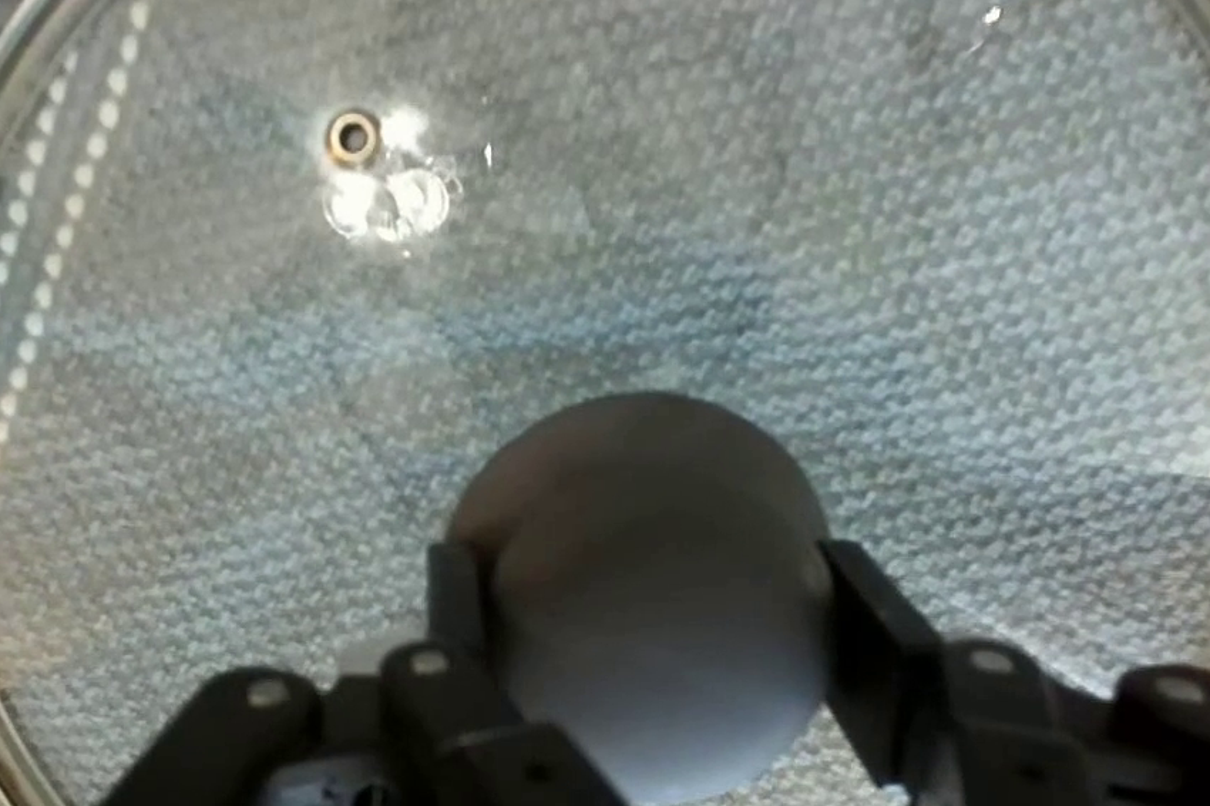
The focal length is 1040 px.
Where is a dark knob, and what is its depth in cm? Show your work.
Pixel: (665, 464)
Opposite edges: (593, 400), (725, 791)
Apparent size = sqrt((725 - 593)^2 + (791 - 400)^2) = 413 px
Physical size: about 6.2 cm
Depth = focal length * physical size / apparent size = 1040 * 6.2 / 413 = 15.6 cm
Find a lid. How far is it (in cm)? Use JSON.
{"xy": [624, 294], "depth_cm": 18.5}
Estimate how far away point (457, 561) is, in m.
0.157
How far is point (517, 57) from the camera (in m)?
0.173
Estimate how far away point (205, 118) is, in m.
0.176
